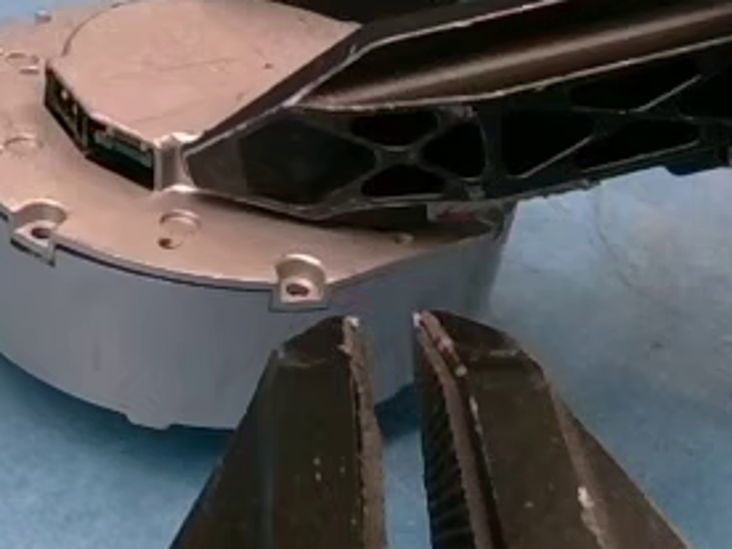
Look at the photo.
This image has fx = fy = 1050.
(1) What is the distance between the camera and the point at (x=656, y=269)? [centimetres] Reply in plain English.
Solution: The distance between the lens and the point at (x=656, y=269) is 23.4 cm.
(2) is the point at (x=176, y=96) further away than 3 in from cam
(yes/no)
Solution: yes
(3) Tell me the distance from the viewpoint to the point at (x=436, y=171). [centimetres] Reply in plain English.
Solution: From where the picture was taken, the point at (x=436, y=171) is about 13.1 cm away.
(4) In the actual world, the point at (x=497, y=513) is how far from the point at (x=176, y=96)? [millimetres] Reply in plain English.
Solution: The 3D distance between the point at (x=497, y=513) and the point at (x=176, y=96) comes to 97 mm.
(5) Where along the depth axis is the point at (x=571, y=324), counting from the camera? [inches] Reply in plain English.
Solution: Looking through the camera, the point at (x=571, y=324) is about 8.3 in away.
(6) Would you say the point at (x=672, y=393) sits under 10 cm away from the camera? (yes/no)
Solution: no
